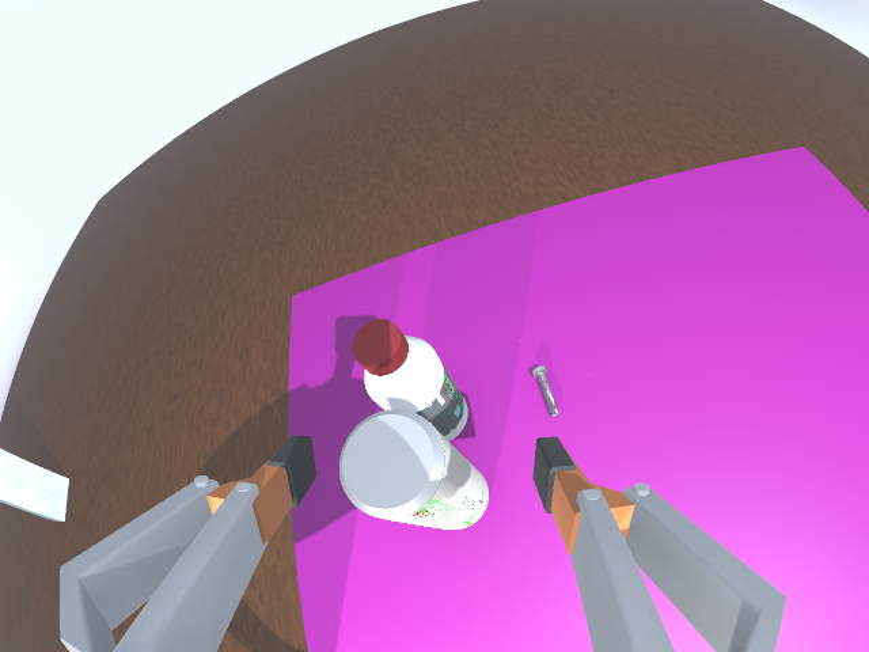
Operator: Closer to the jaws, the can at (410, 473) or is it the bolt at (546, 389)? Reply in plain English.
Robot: Comparing the can at (410, 473) with the bolt at (546, 389), the fingertips are nearer to the can.
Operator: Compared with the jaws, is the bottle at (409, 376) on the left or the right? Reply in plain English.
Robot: To bring the tool in line with the bottle at (409, 376), nudge it left.
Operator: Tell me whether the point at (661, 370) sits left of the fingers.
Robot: no
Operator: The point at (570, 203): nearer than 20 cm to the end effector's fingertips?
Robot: no
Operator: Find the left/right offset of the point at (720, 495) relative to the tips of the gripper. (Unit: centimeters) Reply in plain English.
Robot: The left/right displacement of the point at (720, 495) relative to the tool tip is 21.1 cm right.
